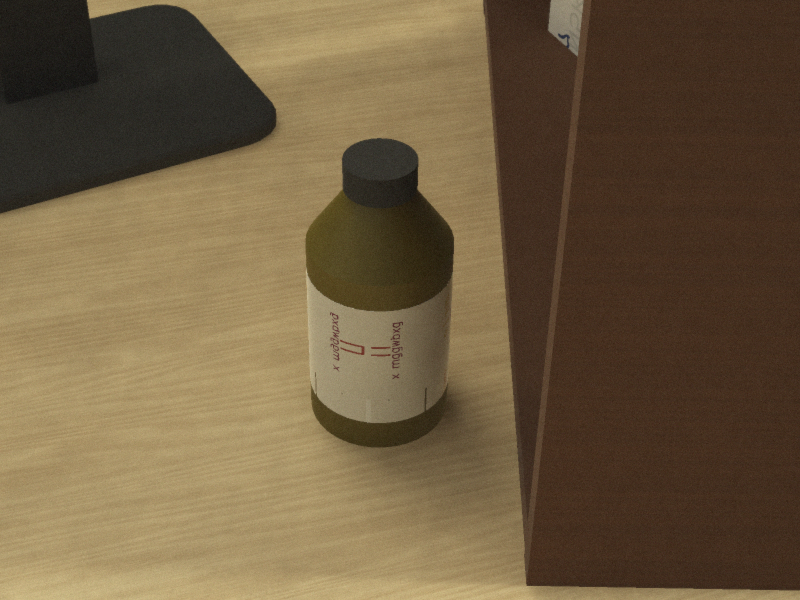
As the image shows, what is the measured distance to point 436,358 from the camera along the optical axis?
0.584 metres

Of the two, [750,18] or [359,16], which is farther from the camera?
[359,16]

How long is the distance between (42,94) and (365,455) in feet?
1.108

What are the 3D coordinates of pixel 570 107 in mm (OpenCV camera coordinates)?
(97, -110, 791)

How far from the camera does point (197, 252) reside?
27.83 inches

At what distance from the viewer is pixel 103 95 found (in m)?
0.805

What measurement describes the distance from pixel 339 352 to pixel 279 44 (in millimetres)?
357

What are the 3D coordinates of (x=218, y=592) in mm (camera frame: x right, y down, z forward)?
(-71, 114, 539)

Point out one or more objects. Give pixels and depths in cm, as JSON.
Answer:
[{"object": "bottle", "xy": [379, 301], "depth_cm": 54.9}]

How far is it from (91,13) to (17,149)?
0.177m

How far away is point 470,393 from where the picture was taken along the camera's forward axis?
628 millimetres

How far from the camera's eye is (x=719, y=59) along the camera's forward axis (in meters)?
0.395

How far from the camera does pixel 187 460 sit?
59.4 cm

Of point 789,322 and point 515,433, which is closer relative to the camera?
point 789,322

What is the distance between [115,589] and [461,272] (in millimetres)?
247

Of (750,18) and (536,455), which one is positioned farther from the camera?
(536,455)

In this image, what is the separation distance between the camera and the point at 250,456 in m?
0.596

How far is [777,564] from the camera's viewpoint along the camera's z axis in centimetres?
53.4
